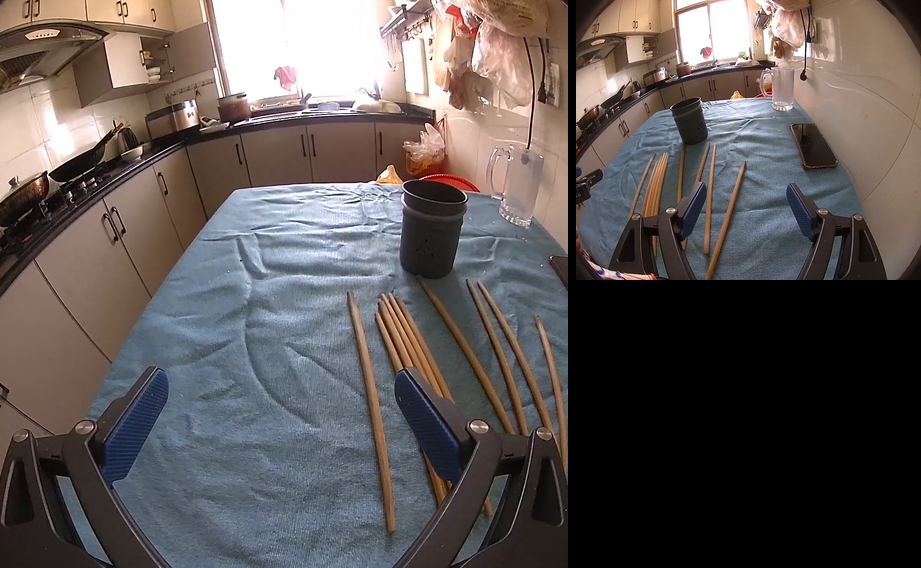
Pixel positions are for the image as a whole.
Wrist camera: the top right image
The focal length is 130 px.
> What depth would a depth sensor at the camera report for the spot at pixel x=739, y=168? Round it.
Approx. 25 centimetres.
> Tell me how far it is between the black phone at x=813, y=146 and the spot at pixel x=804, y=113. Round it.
Approx. 20 centimetres.
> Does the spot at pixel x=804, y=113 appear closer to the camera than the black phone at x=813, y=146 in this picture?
No.
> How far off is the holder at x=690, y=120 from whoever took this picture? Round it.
Approx. 28 centimetres.
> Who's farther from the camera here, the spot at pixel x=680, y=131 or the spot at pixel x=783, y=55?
The spot at pixel x=783, y=55.
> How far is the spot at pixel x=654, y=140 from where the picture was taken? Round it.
Approx. 36 centimetres.
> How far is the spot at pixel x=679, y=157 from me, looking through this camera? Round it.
Approx. 29 centimetres.
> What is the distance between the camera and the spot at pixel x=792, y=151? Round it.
Approx. 28 centimetres.
